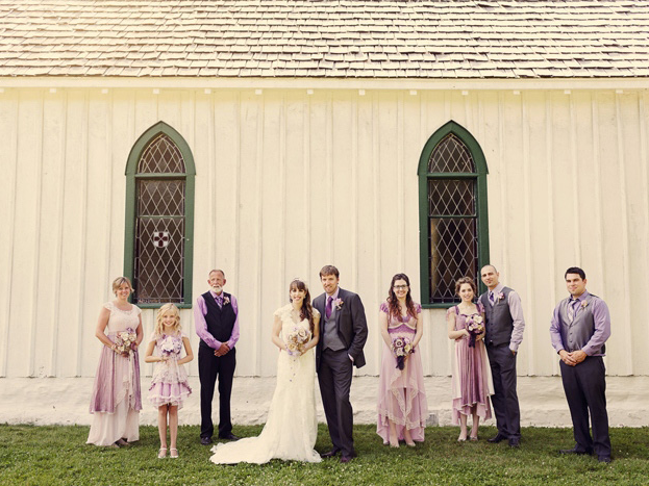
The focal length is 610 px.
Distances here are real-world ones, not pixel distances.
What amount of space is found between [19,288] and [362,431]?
5.32m

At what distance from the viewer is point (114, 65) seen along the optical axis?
895 cm

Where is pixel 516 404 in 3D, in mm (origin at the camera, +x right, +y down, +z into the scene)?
(2284, 1923, 7276)

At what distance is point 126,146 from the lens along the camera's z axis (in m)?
9.13

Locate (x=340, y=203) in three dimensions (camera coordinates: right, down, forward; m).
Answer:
(0.23, -0.58, 9.00)

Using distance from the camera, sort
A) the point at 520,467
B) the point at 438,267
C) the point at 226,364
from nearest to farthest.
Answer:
the point at 520,467
the point at 226,364
the point at 438,267

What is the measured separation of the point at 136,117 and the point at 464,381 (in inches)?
236

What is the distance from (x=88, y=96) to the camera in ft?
30.2

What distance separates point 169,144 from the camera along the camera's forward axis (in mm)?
9253

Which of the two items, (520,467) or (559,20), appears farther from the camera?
(559,20)

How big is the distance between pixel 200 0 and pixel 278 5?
54.2 inches

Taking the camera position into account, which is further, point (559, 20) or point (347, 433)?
point (559, 20)

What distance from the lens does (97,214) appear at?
9.04m

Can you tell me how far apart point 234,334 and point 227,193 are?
2377mm

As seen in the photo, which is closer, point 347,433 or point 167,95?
point 347,433

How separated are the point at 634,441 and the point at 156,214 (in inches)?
282

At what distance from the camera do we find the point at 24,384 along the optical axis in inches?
342

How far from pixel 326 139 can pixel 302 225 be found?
4.36ft

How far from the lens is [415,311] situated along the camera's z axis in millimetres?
7300

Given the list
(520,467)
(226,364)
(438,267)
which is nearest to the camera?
(520,467)

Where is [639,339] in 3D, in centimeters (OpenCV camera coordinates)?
(450, 139, 873)

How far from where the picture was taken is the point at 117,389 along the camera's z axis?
7.34m

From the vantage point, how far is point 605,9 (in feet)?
34.2
